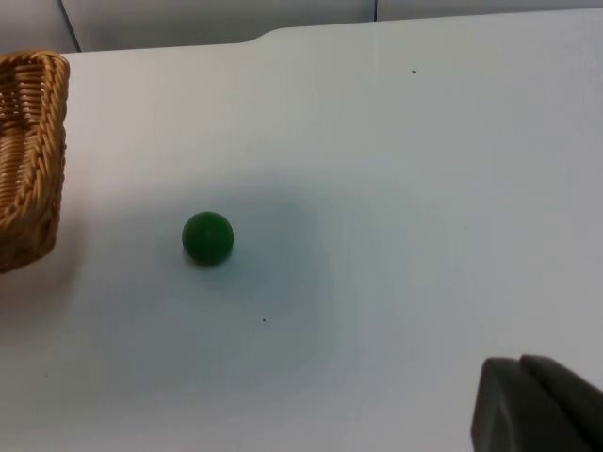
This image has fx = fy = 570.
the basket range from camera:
484 millimeters
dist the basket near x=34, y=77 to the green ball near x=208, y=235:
198 millimeters
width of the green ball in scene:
42 millimeters
